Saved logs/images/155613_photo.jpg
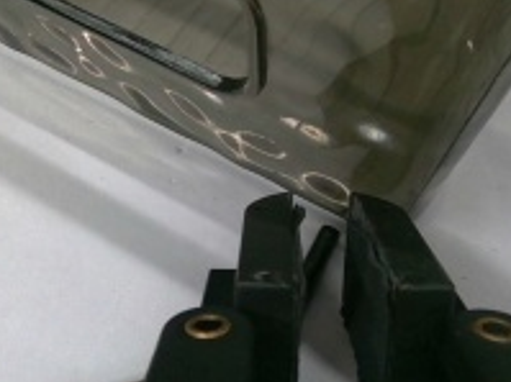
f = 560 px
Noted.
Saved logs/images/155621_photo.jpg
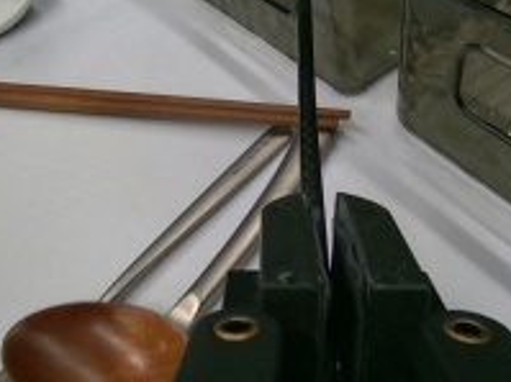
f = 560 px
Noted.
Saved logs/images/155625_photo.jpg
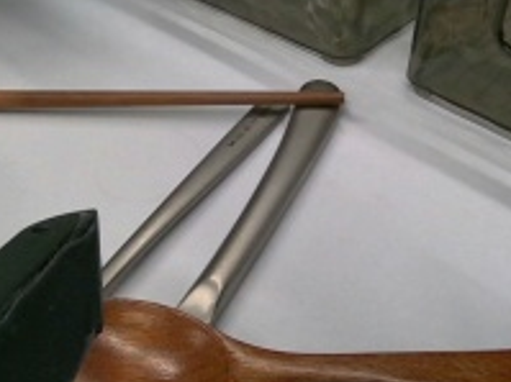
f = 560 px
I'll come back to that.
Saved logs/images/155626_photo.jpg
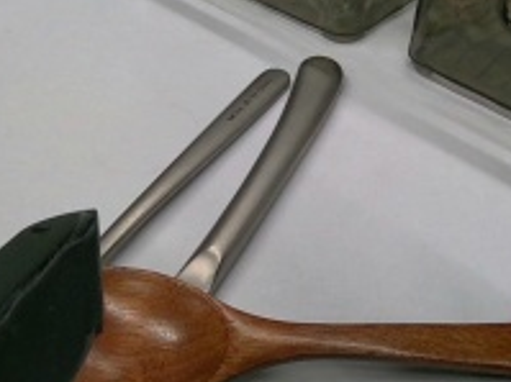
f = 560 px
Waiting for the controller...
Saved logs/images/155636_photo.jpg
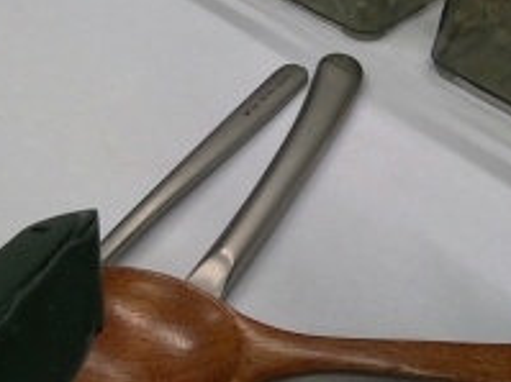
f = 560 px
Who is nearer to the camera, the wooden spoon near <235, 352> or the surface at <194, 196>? wooden spoon near <235, 352>
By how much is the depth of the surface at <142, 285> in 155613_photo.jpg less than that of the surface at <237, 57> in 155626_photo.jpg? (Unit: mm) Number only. 120
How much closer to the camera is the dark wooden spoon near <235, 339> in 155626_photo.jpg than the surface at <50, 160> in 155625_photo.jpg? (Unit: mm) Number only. 83
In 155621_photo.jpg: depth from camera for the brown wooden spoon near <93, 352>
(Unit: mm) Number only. 188
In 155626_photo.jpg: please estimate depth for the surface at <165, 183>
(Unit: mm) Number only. 183
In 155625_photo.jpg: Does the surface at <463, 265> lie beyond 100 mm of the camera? yes
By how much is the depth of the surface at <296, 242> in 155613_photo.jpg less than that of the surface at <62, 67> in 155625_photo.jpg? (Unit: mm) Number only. 177
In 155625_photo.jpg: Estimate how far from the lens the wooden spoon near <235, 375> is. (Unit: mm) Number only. 131
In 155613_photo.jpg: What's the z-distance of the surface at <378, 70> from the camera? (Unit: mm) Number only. 72
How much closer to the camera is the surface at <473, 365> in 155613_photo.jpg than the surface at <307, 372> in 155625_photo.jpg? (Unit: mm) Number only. 70
